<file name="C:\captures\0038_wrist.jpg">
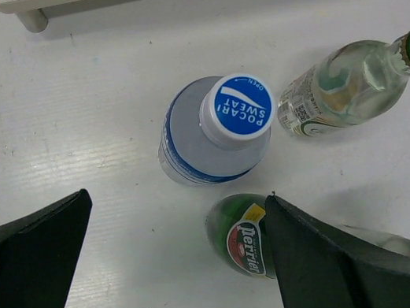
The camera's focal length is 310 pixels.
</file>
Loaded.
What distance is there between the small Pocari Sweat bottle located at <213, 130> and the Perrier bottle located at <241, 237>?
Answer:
11.2 centimetres.
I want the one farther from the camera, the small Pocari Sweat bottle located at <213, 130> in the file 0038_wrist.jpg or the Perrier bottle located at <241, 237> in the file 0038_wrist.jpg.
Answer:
The Perrier bottle.
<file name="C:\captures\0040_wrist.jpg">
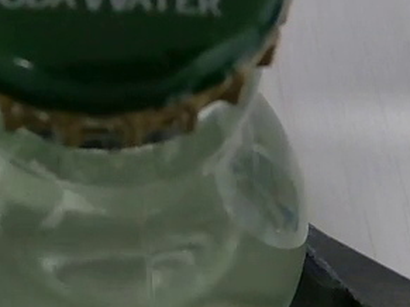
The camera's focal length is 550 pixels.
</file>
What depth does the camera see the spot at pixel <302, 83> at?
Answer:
23.7 centimetres.
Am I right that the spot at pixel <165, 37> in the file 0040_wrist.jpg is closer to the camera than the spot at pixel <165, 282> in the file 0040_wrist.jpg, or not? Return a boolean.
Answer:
True
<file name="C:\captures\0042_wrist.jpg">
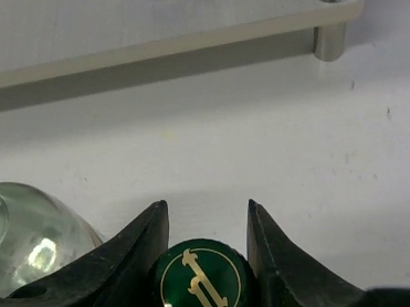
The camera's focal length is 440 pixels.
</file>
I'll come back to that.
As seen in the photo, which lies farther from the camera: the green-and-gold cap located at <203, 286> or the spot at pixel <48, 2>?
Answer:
The spot at pixel <48, 2>.
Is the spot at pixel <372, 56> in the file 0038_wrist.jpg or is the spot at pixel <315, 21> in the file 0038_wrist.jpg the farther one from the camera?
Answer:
The spot at pixel <315, 21> in the file 0038_wrist.jpg.
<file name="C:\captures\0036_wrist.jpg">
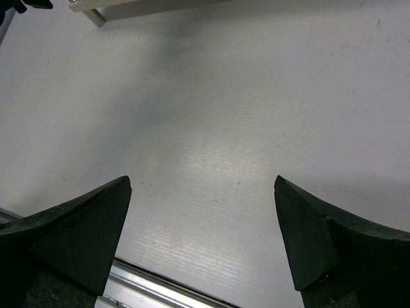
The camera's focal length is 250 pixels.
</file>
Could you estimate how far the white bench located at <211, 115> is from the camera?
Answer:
36.3 centimetres.
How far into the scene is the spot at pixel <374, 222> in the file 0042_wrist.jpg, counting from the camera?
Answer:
28.6 centimetres.
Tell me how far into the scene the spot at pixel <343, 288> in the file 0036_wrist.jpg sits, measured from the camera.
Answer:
7.2 centimetres.
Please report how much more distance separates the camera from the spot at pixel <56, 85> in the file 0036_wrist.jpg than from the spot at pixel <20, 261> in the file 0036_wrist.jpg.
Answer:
44.8 centimetres.
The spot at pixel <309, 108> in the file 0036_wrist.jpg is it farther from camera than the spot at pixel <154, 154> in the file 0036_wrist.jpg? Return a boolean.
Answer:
False
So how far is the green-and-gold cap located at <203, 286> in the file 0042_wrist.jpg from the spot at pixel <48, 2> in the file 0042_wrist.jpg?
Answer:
32.9 centimetres.
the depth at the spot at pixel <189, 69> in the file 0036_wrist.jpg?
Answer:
40.1 centimetres.
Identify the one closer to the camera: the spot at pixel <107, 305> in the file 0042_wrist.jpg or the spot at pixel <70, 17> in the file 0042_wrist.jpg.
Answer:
The spot at pixel <107, 305> in the file 0042_wrist.jpg.
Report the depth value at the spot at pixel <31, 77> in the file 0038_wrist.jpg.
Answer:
31.3 centimetres.
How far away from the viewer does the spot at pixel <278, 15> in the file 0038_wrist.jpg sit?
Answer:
36.9 centimetres.
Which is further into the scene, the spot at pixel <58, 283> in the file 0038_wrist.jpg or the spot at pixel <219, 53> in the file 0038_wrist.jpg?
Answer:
The spot at pixel <219, 53> in the file 0038_wrist.jpg.
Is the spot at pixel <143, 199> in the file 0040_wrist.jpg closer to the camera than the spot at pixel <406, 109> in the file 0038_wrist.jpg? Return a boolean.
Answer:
True
